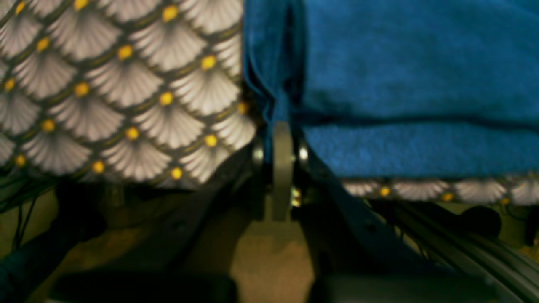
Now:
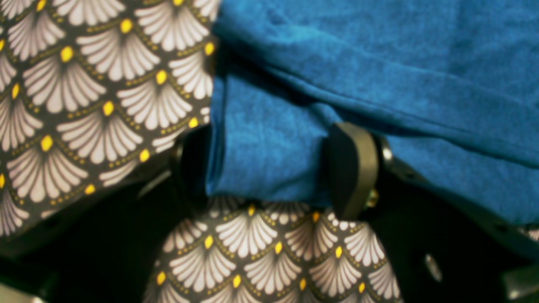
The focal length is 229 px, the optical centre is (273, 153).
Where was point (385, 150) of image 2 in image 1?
moved
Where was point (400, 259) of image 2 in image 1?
on the gripper
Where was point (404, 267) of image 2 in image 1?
on the gripper
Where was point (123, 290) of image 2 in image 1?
on the gripper
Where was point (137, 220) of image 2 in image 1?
on the gripper
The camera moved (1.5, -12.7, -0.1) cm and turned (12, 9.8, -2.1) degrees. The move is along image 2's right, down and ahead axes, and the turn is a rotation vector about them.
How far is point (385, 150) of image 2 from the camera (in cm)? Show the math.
Same point in image 1: it moved, so can't triangulate
Estimated depth ~ 8.0 cm
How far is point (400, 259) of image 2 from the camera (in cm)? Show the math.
Same point in image 1: it moves with the camera, so can't triangulate
Estimated depth ~ 7.9 cm
